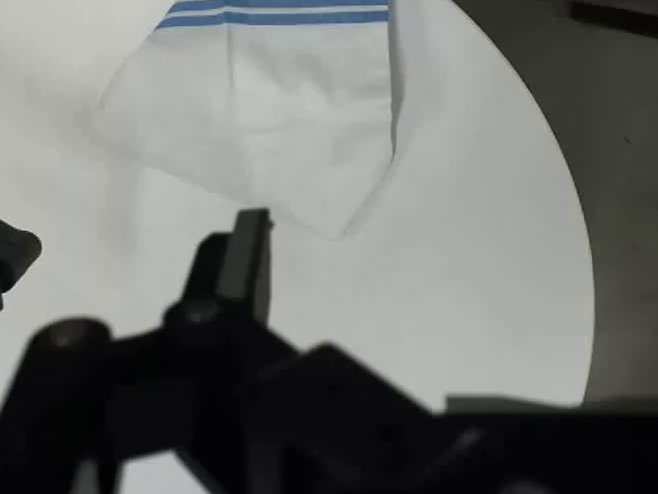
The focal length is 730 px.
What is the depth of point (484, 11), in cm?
134.7
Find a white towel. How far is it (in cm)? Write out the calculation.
Pixel: (246, 101)
Endpoints: (171, 7), (391, 98)
Size in the image = √((391 - 171)² + (98 - 7)²) = 238 px
Physical size ≈ 21.5 cm
Distance = focal length × physical size / size in the image = 730 × 21.5 / 238 = 65.9 cm
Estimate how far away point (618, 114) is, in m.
1.400
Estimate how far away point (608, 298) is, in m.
1.506
